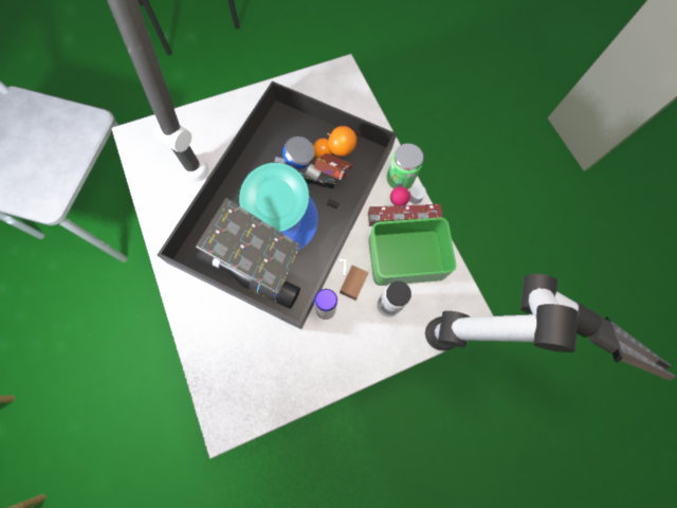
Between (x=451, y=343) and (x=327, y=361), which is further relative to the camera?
(x=327, y=361)

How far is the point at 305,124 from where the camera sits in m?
1.189

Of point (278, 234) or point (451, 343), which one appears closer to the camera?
point (451, 343)

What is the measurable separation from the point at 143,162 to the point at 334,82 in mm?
632

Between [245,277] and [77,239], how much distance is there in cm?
114.1

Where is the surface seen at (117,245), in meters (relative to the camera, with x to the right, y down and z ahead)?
(-0.947, -0.039, 1.679)

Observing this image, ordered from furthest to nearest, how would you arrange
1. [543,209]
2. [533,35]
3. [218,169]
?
1. [533,35]
2. [543,209]
3. [218,169]

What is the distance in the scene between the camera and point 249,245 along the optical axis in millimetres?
956

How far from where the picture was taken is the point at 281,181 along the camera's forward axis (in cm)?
104.2

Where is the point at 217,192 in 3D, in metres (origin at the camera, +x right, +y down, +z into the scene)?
(-0.343, -0.175, 1.107)

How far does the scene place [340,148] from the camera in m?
1.059

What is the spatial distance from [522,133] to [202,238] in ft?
5.566

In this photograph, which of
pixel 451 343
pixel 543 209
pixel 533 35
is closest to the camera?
pixel 451 343

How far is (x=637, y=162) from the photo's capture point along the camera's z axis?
1909mm

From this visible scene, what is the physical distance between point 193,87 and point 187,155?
1.140 metres

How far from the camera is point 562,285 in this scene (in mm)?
1698

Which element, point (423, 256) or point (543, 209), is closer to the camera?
point (423, 256)

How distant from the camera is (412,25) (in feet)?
6.977

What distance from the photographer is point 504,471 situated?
4.797 ft

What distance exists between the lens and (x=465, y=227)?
1.767 meters

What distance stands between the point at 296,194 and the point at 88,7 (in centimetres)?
197.8

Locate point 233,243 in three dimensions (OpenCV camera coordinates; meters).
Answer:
(-0.252, -0.024, 0.935)

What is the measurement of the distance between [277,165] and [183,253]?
345mm
